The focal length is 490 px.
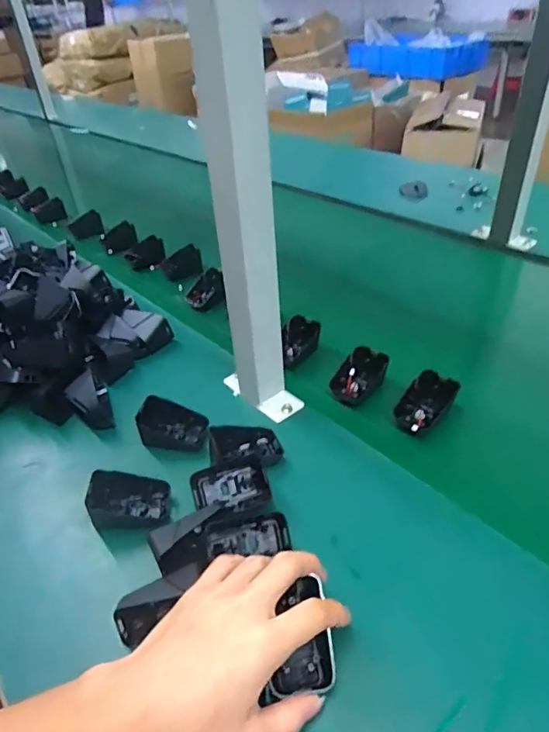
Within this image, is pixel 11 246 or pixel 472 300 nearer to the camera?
pixel 11 246

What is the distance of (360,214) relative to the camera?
41.33 inches

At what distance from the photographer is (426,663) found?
1.133 ft

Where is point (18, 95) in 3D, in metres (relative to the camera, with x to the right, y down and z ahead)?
(-0.953, -1.005, 1.828)

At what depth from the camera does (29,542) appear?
0.442 meters

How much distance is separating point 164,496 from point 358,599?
0.196m

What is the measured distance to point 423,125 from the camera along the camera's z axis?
215.3cm

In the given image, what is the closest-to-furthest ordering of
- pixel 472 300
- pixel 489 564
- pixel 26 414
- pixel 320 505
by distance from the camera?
pixel 489 564, pixel 320 505, pixel 26 414, pixel 472 300

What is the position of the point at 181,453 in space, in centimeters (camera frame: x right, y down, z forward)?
(-9.8, 9.2, 51.7)

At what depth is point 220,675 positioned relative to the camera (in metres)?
0.271

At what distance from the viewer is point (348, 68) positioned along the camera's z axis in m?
2.387

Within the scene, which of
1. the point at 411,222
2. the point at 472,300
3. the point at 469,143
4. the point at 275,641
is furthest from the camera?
the point at 469,143

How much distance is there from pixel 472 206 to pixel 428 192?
12.9 centimetres

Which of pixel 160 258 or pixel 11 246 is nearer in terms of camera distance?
pixel 11 246

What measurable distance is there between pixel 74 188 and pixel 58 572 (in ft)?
5.961

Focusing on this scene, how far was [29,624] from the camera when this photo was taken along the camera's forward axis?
15.54 inches

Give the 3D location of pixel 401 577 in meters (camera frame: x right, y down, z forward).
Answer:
(0.103, 0.171, 0.397)

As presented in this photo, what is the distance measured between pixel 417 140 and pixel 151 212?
47.94 inches

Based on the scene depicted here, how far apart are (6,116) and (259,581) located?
2122 mm

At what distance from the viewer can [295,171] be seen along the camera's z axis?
1.246 metres

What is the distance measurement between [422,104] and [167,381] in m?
2.142

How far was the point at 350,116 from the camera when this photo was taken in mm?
2028

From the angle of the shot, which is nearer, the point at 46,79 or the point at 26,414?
the point at 26,414
